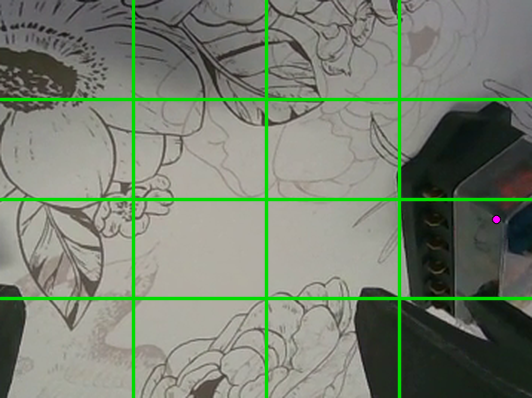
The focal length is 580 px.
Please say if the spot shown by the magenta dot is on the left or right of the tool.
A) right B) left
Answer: A
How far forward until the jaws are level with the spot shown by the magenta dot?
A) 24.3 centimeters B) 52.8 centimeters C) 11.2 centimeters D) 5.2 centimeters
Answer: D
